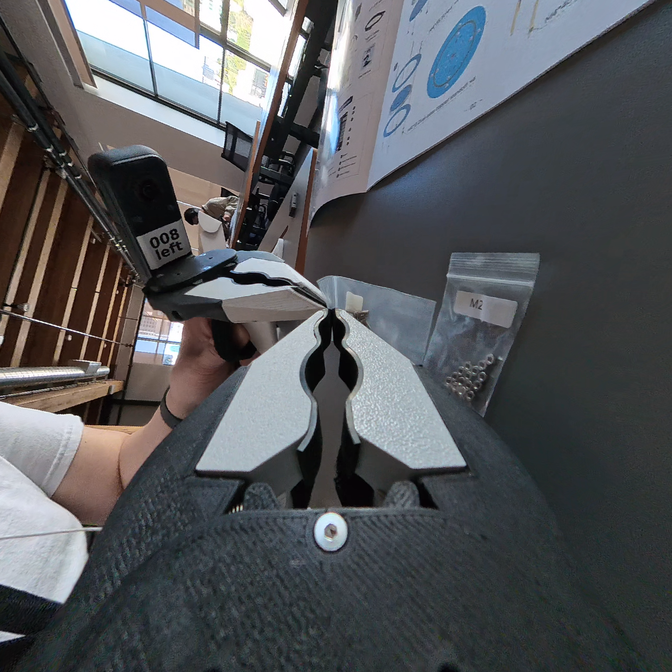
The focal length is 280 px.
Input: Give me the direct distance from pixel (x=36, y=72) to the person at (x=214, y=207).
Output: The real-world distance between pixel (x=36, y=72) and the person at (x=214, y=207) is approximately 2.83 m.
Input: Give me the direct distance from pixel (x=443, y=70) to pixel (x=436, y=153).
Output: The real-world distance between pixel (x=443, y=70) and pixel (x=436, y=153) is approximately 0.05 m.
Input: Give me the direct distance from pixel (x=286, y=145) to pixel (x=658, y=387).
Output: The real-world distance between pixel (x=286, y=145) and pixel (x=658, y=387) is approximately 5.13 m.
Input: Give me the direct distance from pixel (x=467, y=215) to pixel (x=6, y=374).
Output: The real-world distance between pixel (x=467, y=215) and pixel (x=6, y=374) is approximately 4.94 m.
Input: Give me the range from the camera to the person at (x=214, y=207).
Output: The z-distance from the camera to the person at (x=214, y=207) is 3.05 m.
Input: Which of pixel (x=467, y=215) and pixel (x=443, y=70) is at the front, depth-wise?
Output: Depth-wise, of pixel (x=467, y=215) and pixel (x=443, y=70), the nearer is pixel (x=467, y=215).
